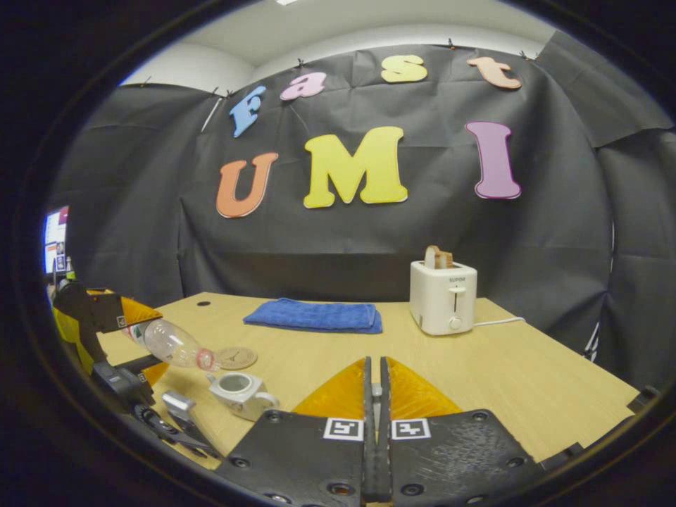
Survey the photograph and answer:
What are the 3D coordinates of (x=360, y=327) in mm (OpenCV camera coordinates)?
(49, 194, 499)

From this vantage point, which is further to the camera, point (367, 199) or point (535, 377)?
point (367, 199)

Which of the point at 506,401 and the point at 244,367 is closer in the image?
the point at 506,401

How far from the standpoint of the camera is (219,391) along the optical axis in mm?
192

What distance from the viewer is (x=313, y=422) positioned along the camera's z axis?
0.216 ft

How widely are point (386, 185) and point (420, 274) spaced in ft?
1.095

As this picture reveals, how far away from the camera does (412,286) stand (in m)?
0.603

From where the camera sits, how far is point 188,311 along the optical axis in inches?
24.57

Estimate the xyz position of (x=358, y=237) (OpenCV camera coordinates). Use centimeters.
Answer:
(6.1, -5.6, 69.7)

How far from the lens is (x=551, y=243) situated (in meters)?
0.462

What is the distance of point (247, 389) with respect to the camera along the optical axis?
0.675ft

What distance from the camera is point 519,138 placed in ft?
1.487

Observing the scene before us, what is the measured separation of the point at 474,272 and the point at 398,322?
0.245 m

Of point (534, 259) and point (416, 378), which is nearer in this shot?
point (416, 378)

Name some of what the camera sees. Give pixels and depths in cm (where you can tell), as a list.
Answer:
- white toaster (443,297): 42.2 cm
- screen (55,239)
- wooden table (524,380): 20.6 cm
- folded blue towel (313,315): 57.3 cm
- teapot (241,391)

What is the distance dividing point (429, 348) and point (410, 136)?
688mm

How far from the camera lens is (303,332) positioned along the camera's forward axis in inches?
20.29

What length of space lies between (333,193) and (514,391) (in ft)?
2.435
